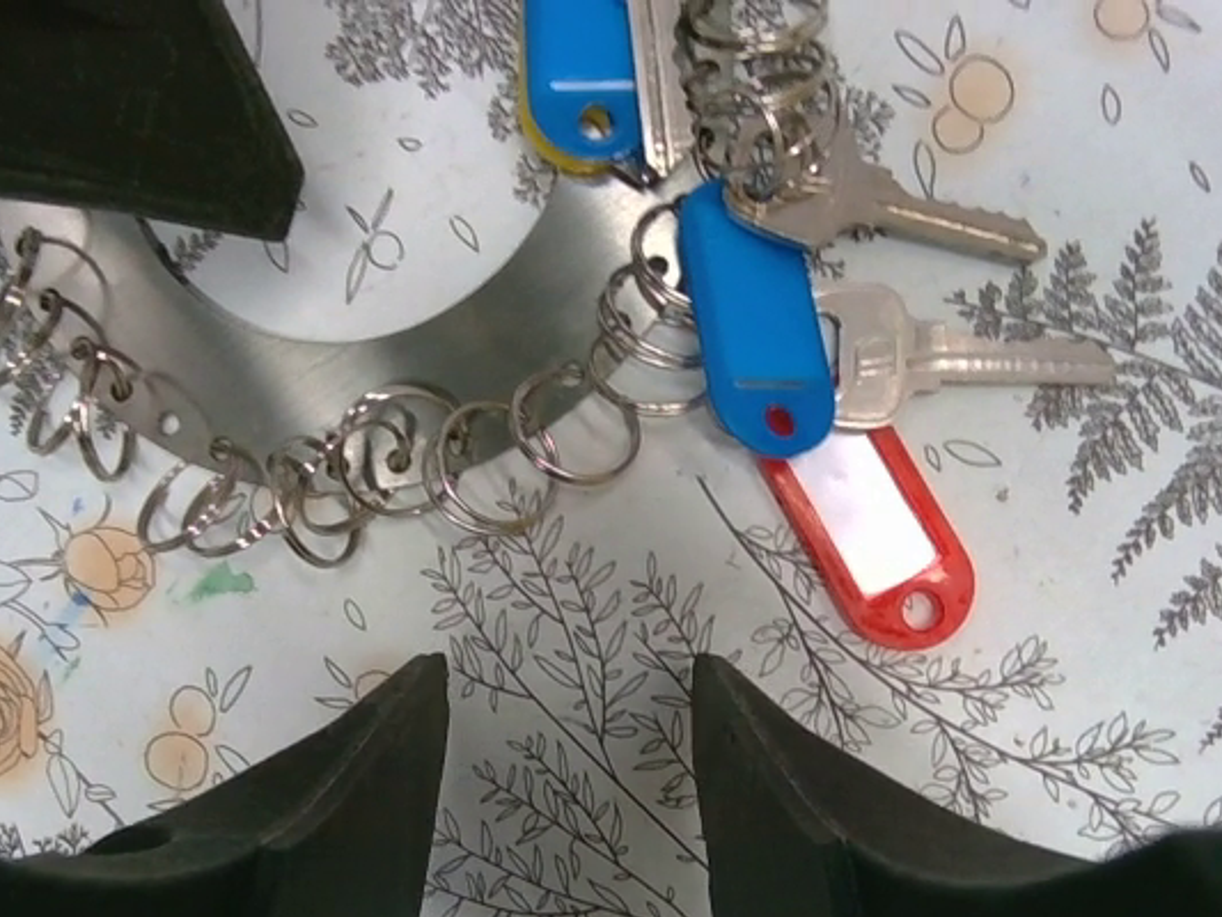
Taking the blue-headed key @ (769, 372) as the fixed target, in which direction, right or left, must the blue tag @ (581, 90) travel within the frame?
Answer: right
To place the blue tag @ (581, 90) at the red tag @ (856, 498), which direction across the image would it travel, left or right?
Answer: right
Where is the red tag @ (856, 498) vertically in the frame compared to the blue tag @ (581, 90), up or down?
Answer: down
